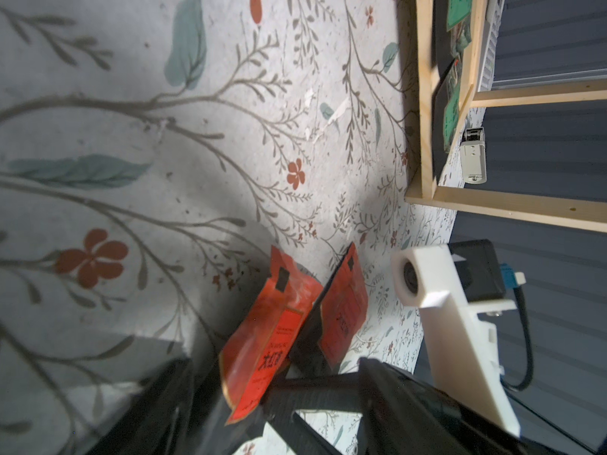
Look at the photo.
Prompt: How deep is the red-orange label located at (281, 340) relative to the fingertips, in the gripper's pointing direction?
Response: That'd be 2.2 centimeters.

